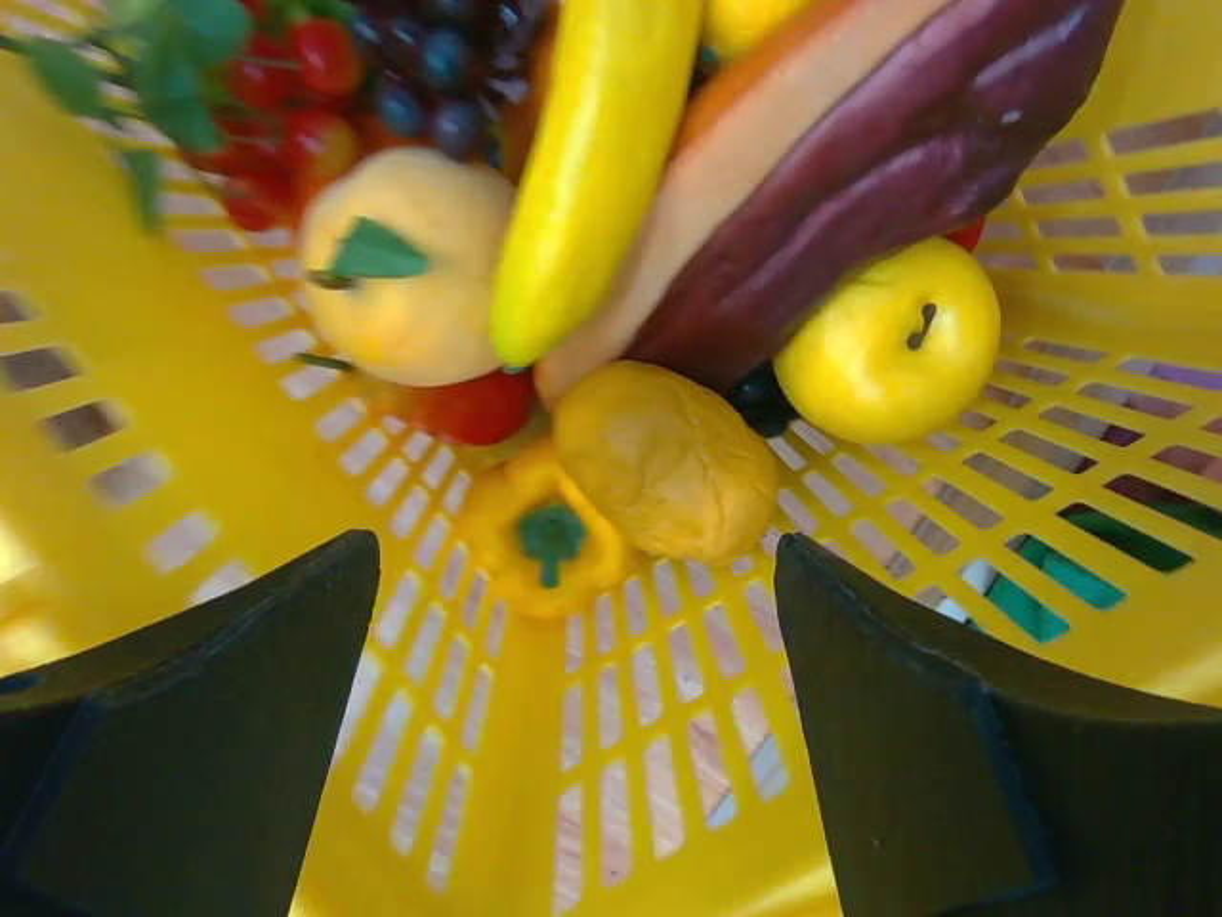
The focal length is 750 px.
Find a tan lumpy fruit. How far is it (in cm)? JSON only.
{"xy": [659, 459], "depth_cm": 25.1}
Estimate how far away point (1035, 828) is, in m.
0.061
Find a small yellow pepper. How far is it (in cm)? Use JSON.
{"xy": [545, 545], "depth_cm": 30.2}
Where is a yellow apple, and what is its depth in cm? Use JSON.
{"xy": [888, 344], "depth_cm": 25.2}
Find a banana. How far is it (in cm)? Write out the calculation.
Position in the image: (596, 153)
Opposite edges: (525, 165), (655, 196)
Span in pixels = sqrt((655 - 525)^2 + (196 - 165)^2) = 134 px
True span ≈ 3.7 cm
Distance = focal length * true span / span in pixels = 750 * 3.7 / 134 = 20.7 cm
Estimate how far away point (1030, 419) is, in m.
0.255
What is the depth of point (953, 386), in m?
0.256
